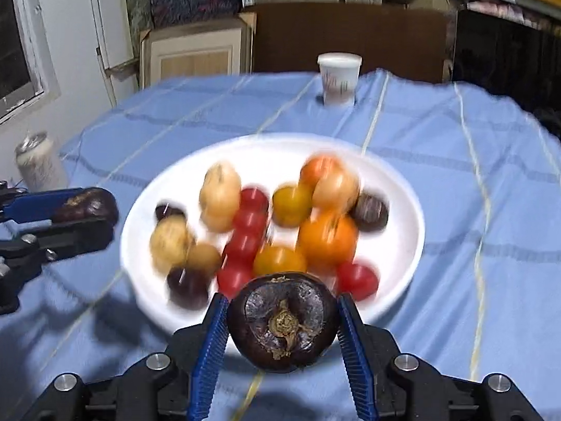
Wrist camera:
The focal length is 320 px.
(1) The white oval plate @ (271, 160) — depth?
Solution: 35.7 cm
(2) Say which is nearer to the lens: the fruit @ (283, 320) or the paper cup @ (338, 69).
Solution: the fruit
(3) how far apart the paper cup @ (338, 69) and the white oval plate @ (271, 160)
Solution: 23.4 cm
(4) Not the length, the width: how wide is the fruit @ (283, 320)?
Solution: 4.0 cm
